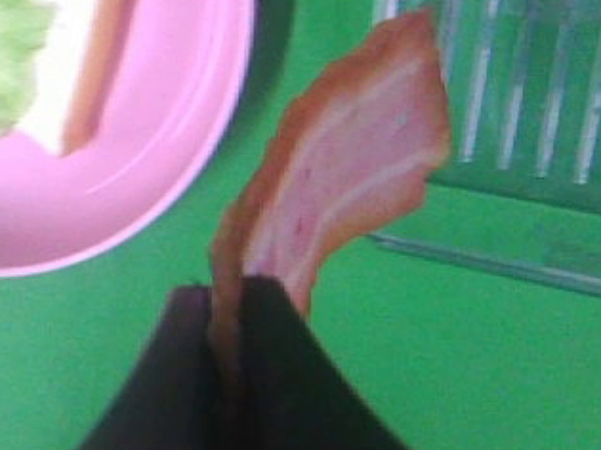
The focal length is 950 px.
closer one (pixel (119,121), pixel (201,315)):
pixel (201,315)
pixel (348,46) depth (m):
0.292
pixel (523,410) z-depth (m):
0.322
pixel (300,409) z-depth (m):
0.089
pixel (481,117) camera depth (m):
0.293
